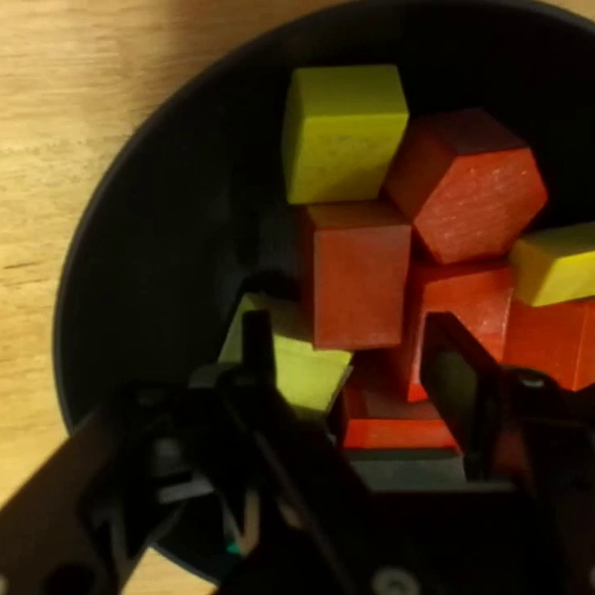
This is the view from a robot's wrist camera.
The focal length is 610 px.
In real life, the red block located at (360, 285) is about 4.3cm long.
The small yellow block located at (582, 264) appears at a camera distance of 16.6cm.
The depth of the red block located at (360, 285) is 16.9cm.
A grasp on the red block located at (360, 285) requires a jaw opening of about 2.8cm.
